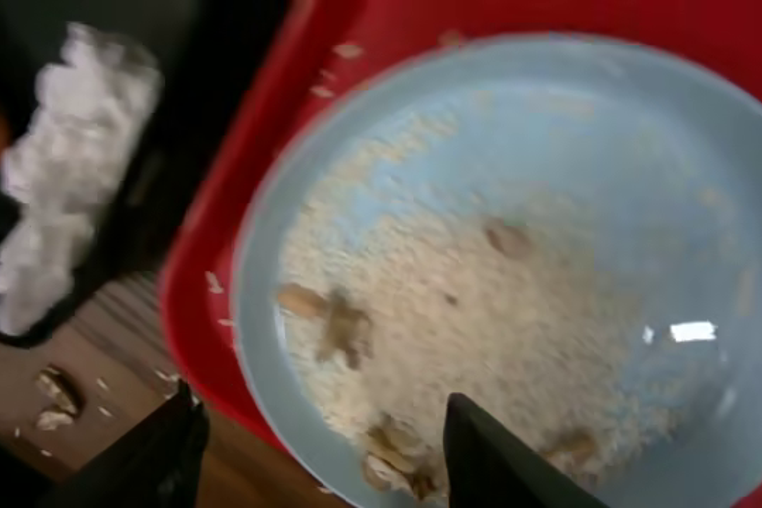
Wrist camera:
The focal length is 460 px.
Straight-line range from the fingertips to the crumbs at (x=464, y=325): 8.6 cm.
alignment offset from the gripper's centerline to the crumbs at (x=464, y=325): 5.1 cm to the right, then 2.2 cm down.
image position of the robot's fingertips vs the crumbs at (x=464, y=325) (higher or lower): Lower.
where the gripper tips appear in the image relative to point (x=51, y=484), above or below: Above.
